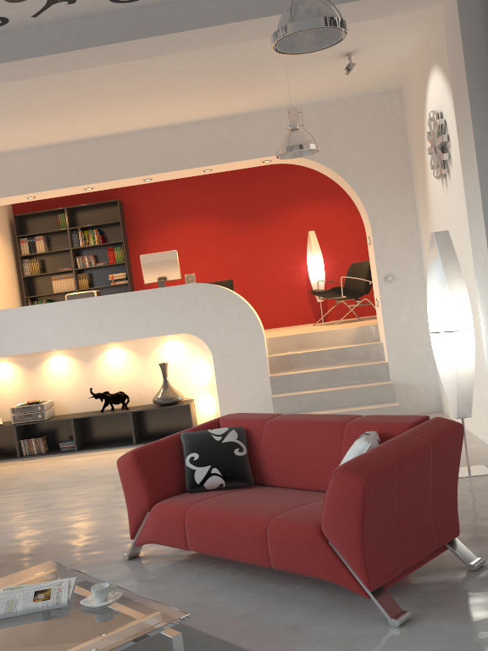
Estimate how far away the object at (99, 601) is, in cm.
315.0
